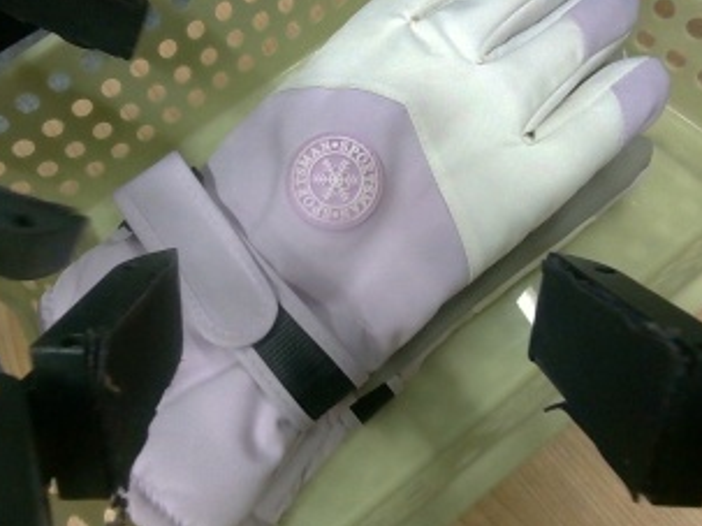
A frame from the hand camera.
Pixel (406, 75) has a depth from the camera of 6 in.
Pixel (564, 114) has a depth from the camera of 6 in.
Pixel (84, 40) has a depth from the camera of 6 in.
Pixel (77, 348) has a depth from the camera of 2 in.
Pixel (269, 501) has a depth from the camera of 6 in.
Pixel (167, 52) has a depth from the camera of 8 in.
